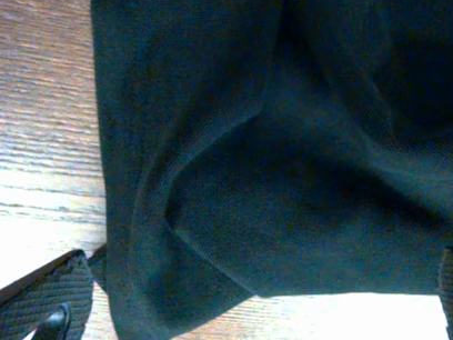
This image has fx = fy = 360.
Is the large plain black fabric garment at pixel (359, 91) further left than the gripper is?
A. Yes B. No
B
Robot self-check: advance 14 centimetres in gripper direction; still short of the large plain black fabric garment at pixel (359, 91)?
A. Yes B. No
B
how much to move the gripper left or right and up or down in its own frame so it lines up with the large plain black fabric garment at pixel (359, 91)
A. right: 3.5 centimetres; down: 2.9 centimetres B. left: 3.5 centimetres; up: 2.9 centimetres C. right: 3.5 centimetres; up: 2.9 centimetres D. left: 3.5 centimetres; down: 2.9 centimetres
C
